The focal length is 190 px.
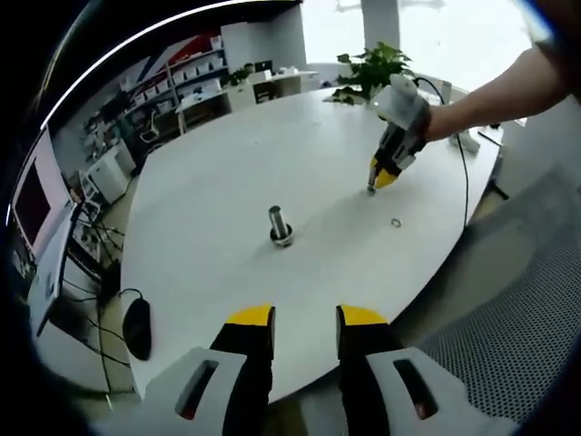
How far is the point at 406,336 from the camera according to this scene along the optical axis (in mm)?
183

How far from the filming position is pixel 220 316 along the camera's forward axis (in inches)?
8.95

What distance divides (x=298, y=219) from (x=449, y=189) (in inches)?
14.04

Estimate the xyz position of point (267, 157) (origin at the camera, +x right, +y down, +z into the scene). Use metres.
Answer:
(-0.098, -0.171, 0.495)

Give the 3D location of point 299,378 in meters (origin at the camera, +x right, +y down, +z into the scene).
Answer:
(-0.005, 0.183, 0.169)

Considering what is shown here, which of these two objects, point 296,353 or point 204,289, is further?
point 204,289

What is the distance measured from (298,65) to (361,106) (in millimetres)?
3937

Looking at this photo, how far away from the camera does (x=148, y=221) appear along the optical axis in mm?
385

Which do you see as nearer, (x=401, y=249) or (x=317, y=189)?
(x=401, y=249)

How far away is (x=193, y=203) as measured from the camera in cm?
40.2

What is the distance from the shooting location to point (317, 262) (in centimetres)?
27.3

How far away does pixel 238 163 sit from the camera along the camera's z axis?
498mm

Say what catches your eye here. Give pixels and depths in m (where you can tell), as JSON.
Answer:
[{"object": "white round table", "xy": [218, 182], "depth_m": 0.446}, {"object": "cable", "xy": [467, 177]}, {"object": "potted plant", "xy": [370, 71], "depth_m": 0.641}, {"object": "black mouse", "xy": [137, 327]}, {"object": "steel threaded stud", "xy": [278, 223], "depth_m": 0.268}]

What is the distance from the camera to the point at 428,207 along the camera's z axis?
319 millimetres

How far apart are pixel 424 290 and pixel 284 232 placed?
8.81 inches

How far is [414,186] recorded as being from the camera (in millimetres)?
362

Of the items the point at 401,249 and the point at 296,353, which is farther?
the point at 401,249
